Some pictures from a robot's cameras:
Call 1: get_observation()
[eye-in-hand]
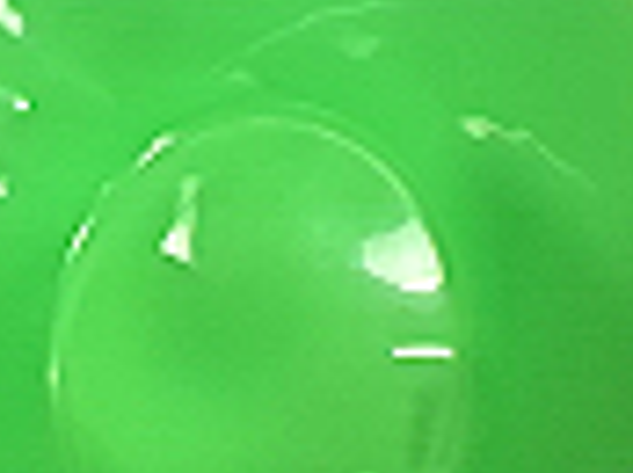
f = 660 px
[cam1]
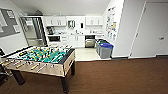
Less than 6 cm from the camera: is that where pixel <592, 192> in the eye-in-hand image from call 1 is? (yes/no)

no

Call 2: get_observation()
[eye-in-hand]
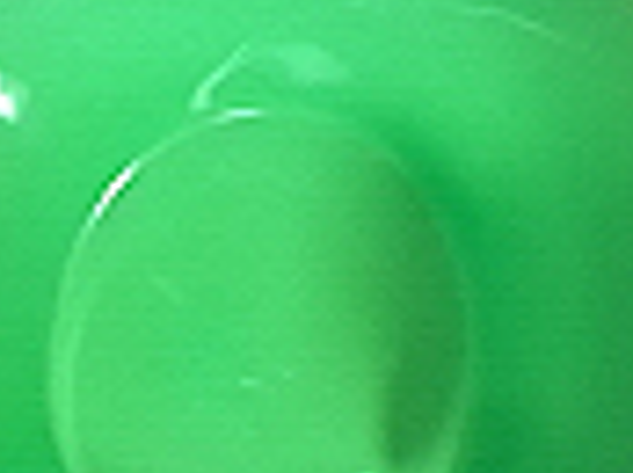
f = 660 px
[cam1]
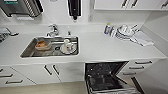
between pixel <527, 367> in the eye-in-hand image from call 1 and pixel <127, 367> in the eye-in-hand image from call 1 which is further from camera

pixel <127, 367> in the eye-in-hand image from call 1

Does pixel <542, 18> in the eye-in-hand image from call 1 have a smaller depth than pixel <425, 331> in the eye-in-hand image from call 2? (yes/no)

yes

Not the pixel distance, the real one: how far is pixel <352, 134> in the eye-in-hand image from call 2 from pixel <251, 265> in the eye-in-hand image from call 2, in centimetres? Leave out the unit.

4.0

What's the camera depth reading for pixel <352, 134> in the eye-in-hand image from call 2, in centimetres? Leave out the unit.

15.0

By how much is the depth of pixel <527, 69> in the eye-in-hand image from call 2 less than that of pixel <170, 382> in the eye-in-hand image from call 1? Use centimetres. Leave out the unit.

8.2

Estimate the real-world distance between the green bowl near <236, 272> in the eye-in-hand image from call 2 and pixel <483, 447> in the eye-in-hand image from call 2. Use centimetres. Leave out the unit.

6.9

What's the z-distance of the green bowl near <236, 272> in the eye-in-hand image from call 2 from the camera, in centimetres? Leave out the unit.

16.1

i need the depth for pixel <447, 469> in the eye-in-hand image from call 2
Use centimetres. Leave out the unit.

14.2

